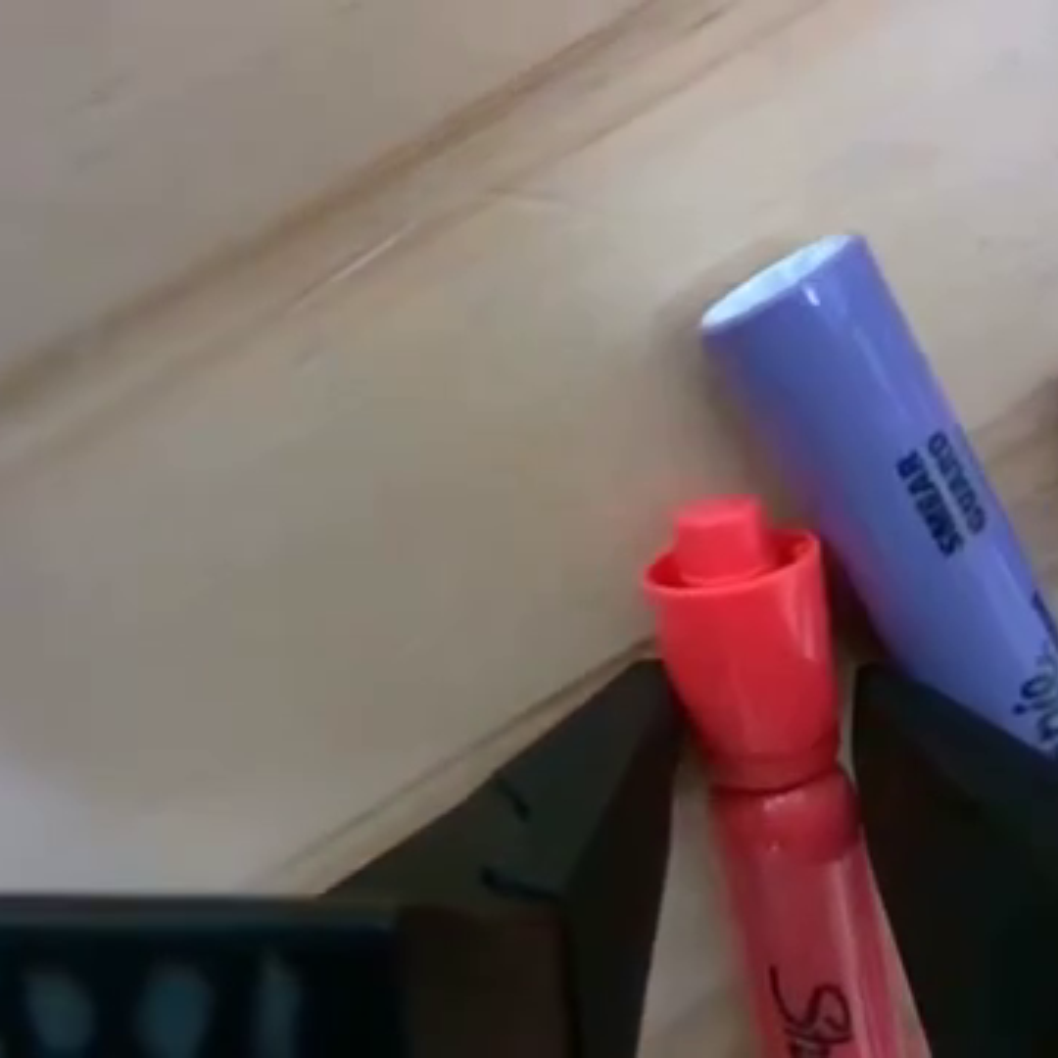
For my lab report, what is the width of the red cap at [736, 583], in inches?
0.7

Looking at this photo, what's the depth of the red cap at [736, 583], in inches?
3.7

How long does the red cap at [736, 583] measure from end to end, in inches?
1.2

